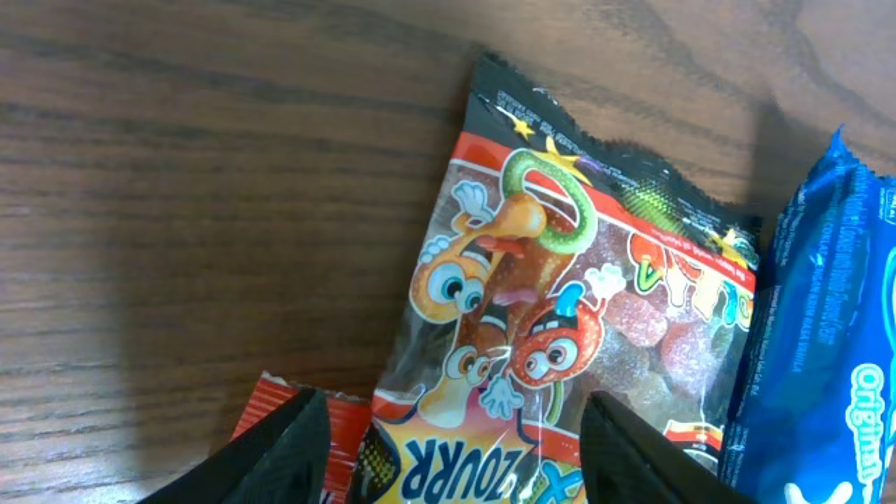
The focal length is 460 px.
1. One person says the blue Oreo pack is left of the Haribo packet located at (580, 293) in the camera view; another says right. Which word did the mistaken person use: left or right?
Left.
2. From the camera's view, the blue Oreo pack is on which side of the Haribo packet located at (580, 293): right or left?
Right.
